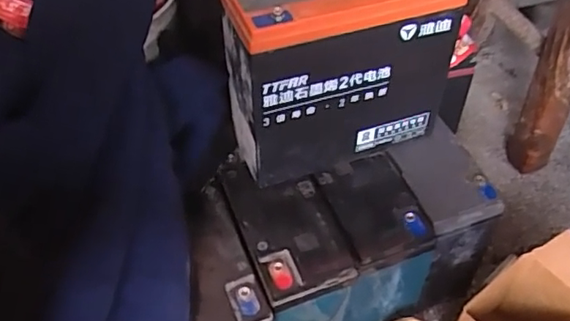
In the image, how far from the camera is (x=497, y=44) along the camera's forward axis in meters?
0.92

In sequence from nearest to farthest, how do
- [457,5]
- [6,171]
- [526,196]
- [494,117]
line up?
[6,171] → [457,5] → [526,196] → [494,117]

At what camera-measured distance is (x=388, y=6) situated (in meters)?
0.42

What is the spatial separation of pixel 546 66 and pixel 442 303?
29.2cm

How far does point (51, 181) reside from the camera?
402mm

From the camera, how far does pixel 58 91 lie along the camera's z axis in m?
0.43

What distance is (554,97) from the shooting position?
659 mm

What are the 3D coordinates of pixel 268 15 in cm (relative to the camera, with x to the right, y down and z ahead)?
(-1.2, -10.5, 41.1)

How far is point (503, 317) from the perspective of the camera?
60.7 cm

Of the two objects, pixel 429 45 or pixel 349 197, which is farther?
pixel 349 197

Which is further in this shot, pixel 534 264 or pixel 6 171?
pixel 534 264

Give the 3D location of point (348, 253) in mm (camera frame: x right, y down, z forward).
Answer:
(53, 77, 479)

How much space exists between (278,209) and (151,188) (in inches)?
5.19

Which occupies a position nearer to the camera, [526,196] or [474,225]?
[474,225]

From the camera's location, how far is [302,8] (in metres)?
0.42

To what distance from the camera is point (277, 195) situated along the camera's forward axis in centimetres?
52.0

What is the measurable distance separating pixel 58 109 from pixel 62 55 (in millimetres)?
42

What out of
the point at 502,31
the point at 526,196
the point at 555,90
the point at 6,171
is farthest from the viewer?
the point at 502,31

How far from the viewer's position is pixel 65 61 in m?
0.43

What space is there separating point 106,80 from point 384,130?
0.809ft

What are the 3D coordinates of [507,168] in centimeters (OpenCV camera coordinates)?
(29.9, 1.1, 76.1)

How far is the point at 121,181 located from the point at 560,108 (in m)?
0.53

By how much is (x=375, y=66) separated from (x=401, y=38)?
0.03 m
